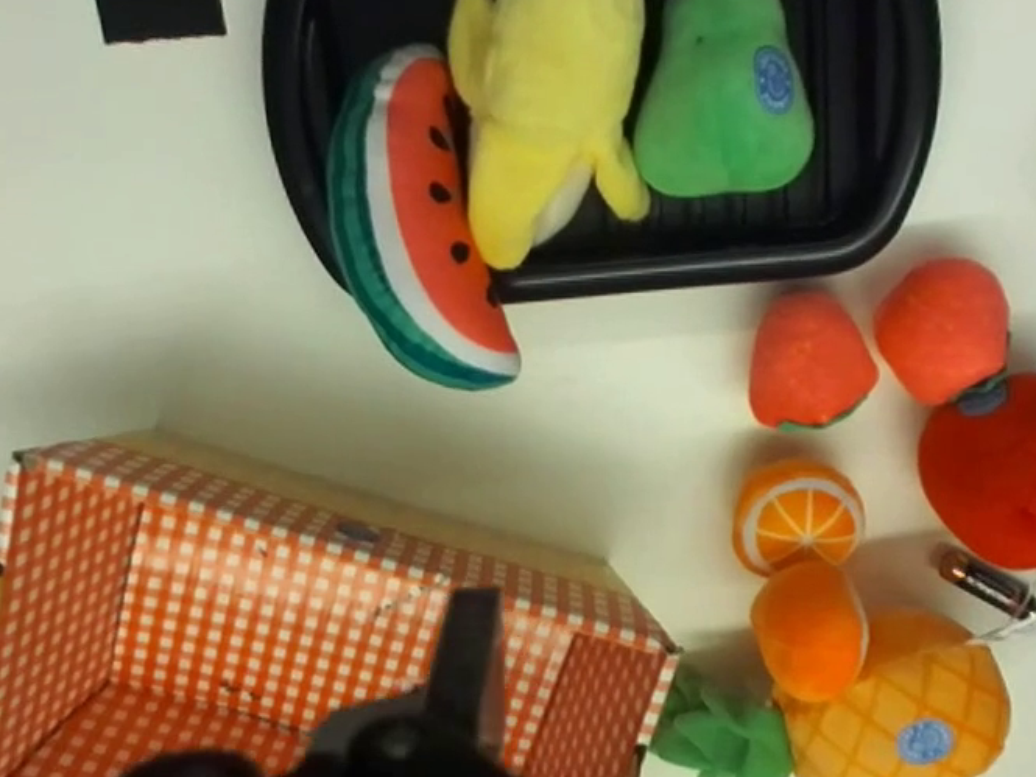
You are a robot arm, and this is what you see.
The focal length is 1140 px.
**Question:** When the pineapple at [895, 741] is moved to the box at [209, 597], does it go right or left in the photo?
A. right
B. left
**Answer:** B

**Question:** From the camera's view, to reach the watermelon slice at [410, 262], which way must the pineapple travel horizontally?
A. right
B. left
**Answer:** B

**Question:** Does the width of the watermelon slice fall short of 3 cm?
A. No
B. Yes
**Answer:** A

